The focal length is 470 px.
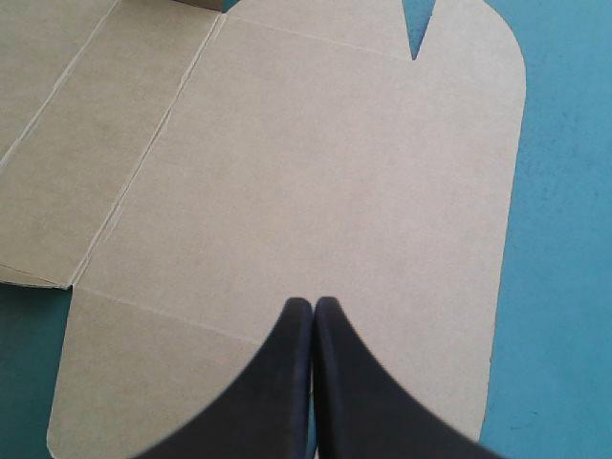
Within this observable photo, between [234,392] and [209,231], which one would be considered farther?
[209,231]

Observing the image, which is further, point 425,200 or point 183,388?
point 425,200

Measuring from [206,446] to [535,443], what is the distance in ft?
1.002

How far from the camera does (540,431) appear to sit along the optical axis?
0.983 feet

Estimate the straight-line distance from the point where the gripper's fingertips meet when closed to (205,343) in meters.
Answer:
0.204

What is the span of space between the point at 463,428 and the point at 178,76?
0.340m

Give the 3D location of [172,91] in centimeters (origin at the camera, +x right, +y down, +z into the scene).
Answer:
(-11.1, -9.7, 39.6)

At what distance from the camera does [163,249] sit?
33.4cm

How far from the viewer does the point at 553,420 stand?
303mm

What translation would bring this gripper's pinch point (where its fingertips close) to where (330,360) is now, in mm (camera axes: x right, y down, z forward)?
(3, -4, -34)

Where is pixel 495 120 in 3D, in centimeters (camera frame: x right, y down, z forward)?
(16.3, -7.5, 40.7)

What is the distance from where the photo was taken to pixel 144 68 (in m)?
0.405

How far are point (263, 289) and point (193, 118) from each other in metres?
0.155

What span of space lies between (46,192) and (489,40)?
15.89 inches

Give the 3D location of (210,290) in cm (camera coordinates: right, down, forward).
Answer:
(-6.4, 5.7, 32.4)

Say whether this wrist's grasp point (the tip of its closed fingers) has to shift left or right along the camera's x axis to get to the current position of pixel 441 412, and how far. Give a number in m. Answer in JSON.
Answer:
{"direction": "right", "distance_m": 0.084}

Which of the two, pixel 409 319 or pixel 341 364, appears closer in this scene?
pixel 341 364

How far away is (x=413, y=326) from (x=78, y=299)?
0.734ft

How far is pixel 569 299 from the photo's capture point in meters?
0.340

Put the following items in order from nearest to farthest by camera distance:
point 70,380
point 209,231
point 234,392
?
point 234,392
point 70,380
point 209,231

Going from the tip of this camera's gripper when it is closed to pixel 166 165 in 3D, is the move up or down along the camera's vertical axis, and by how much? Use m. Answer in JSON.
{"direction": "up", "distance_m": 0.064}

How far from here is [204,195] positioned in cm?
35.5

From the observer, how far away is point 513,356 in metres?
0.319

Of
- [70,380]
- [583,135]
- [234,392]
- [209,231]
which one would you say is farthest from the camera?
[583,135]

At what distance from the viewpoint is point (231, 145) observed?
37.8cm

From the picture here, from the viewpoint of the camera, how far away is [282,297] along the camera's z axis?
32.5 centimetres

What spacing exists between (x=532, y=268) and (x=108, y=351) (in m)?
0.298
